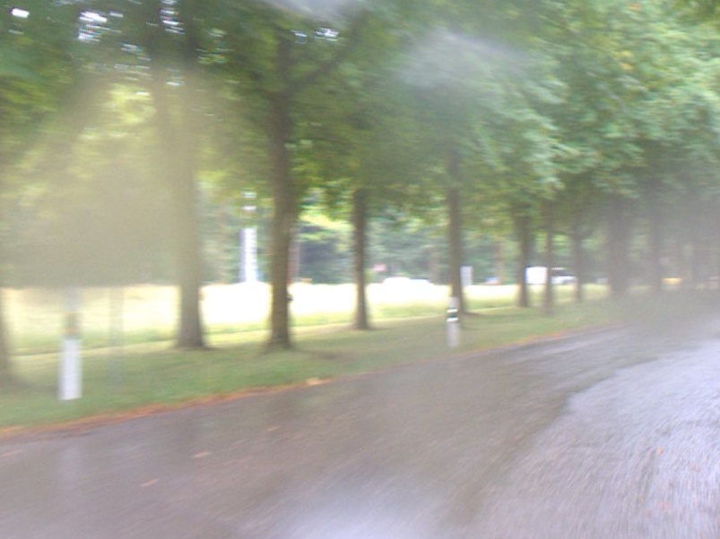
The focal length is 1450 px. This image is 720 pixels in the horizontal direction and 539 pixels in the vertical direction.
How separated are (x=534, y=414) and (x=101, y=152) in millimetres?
23948

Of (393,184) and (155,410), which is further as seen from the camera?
(393,184)

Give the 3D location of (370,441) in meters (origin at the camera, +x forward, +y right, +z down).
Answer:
(12.07, 0.09, 1.37)

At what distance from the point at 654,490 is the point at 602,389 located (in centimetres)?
695

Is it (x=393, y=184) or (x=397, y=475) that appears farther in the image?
(x=393, y=184)

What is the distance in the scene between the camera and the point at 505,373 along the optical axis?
19.0m

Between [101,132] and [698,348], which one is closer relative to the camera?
[698,348]

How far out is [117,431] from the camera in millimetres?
12994

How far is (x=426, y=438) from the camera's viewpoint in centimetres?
1209

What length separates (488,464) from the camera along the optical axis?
35.2ft

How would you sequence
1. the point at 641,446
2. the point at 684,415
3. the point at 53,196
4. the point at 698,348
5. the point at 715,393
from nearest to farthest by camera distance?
the point at 641,446 < the point at 684,415 < the point at 715,393 < the point at 698,348 < the point at 53,196

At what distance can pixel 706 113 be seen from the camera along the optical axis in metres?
49.8

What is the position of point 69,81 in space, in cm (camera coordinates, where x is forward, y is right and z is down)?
(2981, -599, -371)

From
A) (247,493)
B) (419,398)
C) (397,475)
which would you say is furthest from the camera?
(419,398)

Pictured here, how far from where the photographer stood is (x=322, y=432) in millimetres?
12502

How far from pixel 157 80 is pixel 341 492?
23.9 m

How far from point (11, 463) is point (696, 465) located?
520 cm

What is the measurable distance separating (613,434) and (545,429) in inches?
24.8

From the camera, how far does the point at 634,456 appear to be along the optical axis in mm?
11597

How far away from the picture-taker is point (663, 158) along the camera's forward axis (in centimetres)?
5025

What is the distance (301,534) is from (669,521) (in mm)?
2299

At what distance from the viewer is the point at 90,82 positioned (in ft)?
104

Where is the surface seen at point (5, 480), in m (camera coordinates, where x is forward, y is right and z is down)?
(9.66, -2.36, 1.35)
